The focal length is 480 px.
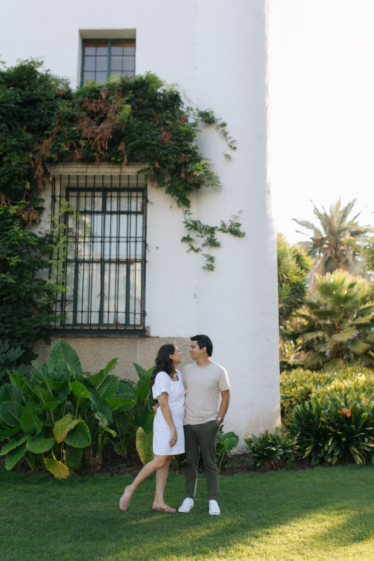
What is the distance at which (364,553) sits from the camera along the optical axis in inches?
146

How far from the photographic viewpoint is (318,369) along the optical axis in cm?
1156

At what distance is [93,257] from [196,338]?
3.81 metres

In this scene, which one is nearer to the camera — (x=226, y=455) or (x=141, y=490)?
(x=141, y=490)

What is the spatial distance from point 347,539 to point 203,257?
14.9 feet

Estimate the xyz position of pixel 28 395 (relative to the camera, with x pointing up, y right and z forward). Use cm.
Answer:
(-137, -189, 566)

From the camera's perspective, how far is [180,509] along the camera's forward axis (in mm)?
4598

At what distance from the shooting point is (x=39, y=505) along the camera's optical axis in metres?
4.80

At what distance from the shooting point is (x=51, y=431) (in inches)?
220

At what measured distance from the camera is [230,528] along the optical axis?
4199 millimetres

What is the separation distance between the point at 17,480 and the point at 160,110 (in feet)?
19.1

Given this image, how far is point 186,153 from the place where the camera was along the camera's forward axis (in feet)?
24.6

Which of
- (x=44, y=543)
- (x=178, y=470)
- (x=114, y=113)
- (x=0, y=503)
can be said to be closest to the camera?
(x=44, y=543)

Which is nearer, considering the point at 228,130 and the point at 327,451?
the point at 327,451

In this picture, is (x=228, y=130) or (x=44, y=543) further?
(x=228, y=130)

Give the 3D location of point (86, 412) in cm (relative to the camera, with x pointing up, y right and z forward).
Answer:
(-161, -122, 578)

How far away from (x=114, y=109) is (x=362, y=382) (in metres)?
6.04

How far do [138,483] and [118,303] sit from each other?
3772 mm

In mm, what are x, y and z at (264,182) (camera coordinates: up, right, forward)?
(1581, 1257, 7691)

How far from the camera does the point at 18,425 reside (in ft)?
17.8

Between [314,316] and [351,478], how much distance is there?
20.1ft

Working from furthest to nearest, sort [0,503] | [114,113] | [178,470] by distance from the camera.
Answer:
[114,113] → [178,470] → [0,503]

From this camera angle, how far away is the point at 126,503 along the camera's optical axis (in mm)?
4547
